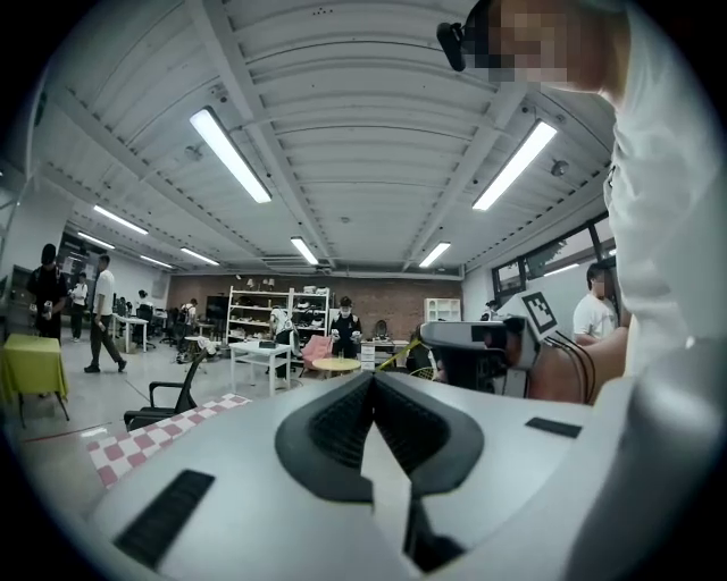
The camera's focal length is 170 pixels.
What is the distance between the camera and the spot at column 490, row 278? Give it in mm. 3905 millimeters
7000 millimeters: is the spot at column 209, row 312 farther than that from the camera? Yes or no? No
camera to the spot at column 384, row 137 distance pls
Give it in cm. 132.6 centimeters
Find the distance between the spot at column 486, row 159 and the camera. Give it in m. 1.367 meters
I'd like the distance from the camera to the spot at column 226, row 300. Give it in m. 4.460 meters
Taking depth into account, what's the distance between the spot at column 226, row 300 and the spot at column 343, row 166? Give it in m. 5.200 meters
